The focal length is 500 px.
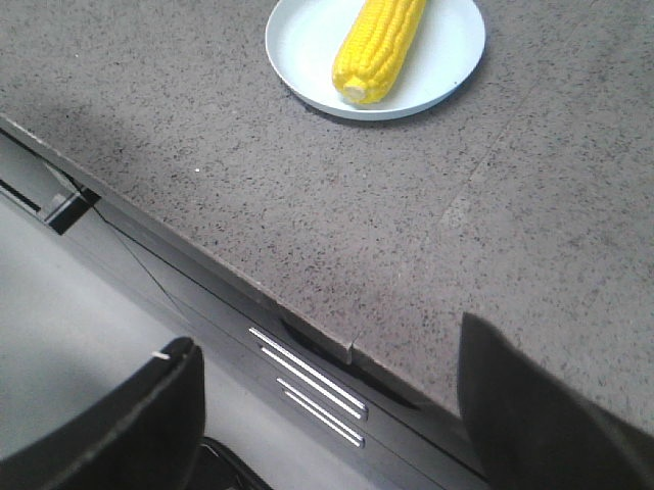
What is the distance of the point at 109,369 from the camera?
3.933 feet

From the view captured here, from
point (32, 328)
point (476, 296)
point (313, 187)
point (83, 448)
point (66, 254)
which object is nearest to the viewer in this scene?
point (83, 448)

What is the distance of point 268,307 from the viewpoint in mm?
357

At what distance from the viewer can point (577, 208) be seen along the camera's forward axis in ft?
1.168

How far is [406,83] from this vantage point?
1.381 ft

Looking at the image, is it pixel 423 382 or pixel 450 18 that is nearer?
pixel 423 382

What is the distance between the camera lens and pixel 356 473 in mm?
1063

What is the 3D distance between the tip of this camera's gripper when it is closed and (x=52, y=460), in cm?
6.2

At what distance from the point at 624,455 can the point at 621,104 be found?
410 mm

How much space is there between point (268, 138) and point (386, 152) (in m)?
0.095

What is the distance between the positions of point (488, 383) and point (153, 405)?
62 mm

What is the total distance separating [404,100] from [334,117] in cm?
5.8

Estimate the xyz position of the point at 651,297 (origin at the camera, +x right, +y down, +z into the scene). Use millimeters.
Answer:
(207, 41, 321)

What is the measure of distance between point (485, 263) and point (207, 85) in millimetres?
274

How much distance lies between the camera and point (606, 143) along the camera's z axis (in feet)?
1.257

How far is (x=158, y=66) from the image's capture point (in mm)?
449

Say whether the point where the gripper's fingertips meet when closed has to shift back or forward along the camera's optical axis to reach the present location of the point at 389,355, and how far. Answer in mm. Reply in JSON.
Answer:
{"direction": "forward", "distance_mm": 195}

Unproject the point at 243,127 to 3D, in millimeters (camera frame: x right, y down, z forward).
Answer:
(-65, -86, 410)

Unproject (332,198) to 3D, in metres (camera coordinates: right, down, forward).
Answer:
(0.007, -0.026, 0.371)

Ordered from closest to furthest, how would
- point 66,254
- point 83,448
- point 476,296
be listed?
point 83,448 < point 476,296 < point 66,254

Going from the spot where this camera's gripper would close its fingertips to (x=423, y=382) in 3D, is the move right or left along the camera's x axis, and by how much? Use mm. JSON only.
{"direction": "right", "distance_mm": 57}

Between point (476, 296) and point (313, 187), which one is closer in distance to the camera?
point (476, 296)

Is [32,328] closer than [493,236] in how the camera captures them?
No

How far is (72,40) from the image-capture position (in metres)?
0.472

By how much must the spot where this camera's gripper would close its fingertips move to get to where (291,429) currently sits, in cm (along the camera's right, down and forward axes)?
(-7.3, 40.0, 99.5)

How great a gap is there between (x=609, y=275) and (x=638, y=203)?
0.211ft

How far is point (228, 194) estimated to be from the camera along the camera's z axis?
1.240ft
